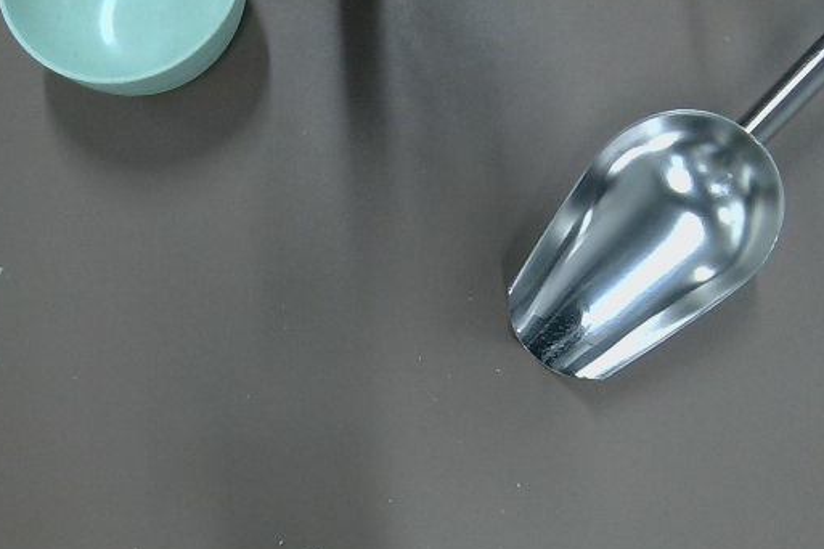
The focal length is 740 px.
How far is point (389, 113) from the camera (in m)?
0.423
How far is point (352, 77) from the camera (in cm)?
42.6
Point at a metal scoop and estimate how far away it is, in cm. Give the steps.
Position in the image: (668, 222)
Endpoints: (668, 113), (770, 249)
Apparent size = sqrt((770 - 668)^2 + (249 - 113)^2) = 170 px
Physical size ≈ 8.5 cm
Distance = focal length * physical size / apparent size = 740 * 8.5 / 170 = 37.0 cm
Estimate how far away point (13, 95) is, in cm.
44.3
